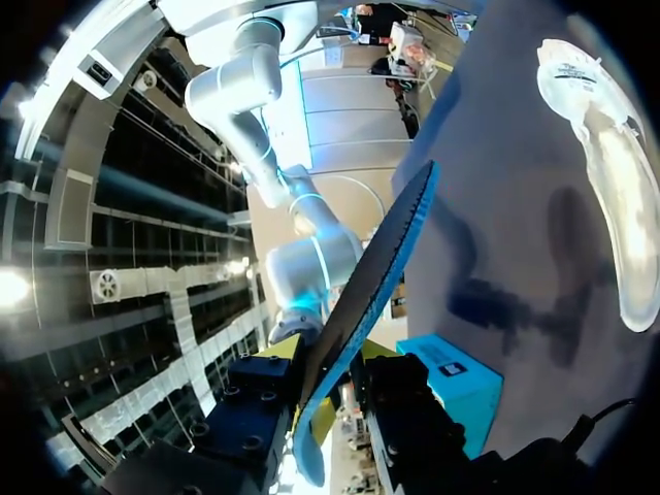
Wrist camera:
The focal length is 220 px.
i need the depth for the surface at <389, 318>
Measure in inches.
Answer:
approx. 65.8 inches
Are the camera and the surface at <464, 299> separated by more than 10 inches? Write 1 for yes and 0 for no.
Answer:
1
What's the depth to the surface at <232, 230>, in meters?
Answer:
approx. 6.251 meters
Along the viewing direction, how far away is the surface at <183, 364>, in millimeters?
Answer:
approx. 3543 millimeters
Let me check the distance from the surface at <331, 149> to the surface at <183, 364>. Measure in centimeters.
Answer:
approx. 499.7 centimeters
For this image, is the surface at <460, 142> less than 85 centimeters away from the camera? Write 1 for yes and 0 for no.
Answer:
1
